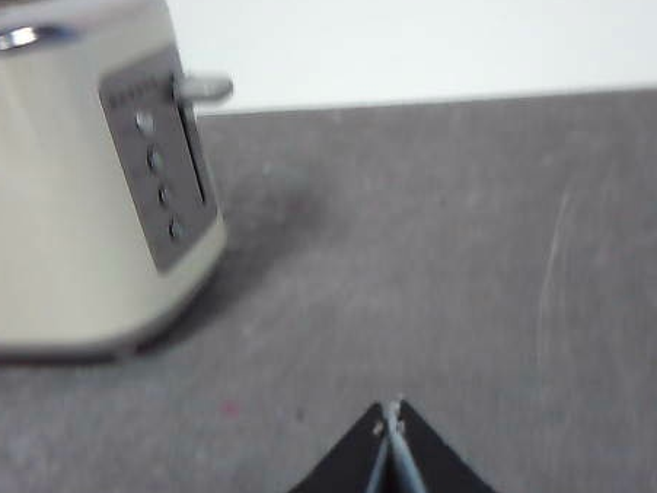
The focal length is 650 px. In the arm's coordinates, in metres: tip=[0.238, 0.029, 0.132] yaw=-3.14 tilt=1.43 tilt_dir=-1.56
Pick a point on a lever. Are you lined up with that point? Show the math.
Lever: pixel (206, 89)
Spot straight below the gripper: below the picture
Gap right in the picture ≈ -0.101 m
Gap up in the picture ≈ 0.272 m
Picture right, in the arm's axes = (cos(yaw), sin(yaw)) = (cos(-3.14), sin(-3.14)) = (-1.000, -0.002)
Picture up, in the arm's axes = (-sin(yaw), cos(yaw)) = (0.002, -1.000)
Move = gap right × picture right + gap up × picture up = -0.101 × (-1.000, -0.002) + 0.272 × (0.002, -1.000) = (0.102, -0.272) m
Goal = tip + move = (0.238, 0.029) + (0.102, -0.272) = (0.340, -0.243) m
Distance to move = √(0.102² + (-0.272)²) = 0.290 m
Lined up (within 0.02 m)? 0.290 ≥ 0.02, so no
